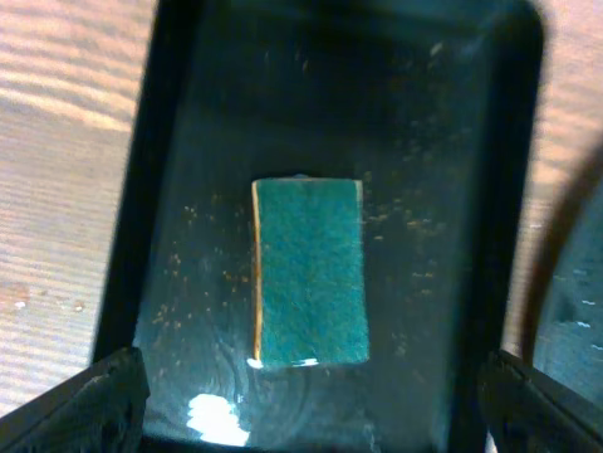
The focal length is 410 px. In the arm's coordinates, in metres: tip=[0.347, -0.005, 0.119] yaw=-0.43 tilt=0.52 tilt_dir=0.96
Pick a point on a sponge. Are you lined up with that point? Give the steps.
Sponge: pixel (310, 272)
Where the gripper would land: (290, 309)
Error right in the picture ≈ 0.010 m
Error up in the picture ≈ 0.018 m
Picture right, in the arm's axes = (cos(yaw), sin(yaw)) = (cos(-0.43), sin(-0.43)) = (0.909, -0.417)
Picture up, in the arm's axes = (-sin(yaw), cos(yaw)) = (0.417, 0.909)
Move = error right * picture right + error up * picture up = 0.010 * (0.909, -0.417) + 0.018 * (0.417, 0.909) = (0.017, 0.012) m
Goal = tip + move = (0.347, -0.005) + (0.017, 0.012) = (0.364, 0.007) m
Length of the move = sqrt(0.017^2 + 0.012^2) = 0.021 m
Lined up (within 0.02 m)? 0.021 >= 0.02, so no
